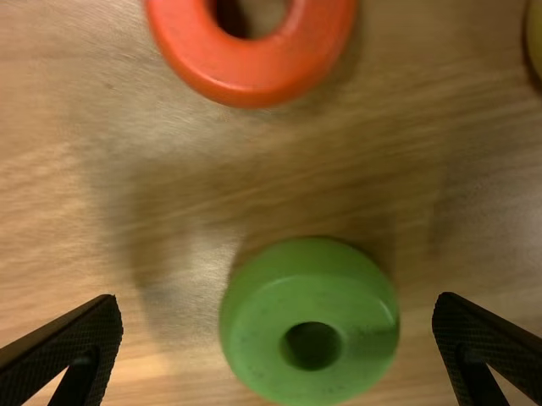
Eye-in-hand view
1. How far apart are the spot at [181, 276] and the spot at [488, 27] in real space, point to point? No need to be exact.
4 inches.
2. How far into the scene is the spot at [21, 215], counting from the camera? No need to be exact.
4 inches.
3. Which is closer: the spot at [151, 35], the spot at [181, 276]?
The spot at [151, 35].
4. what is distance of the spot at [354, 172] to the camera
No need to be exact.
4 inches.
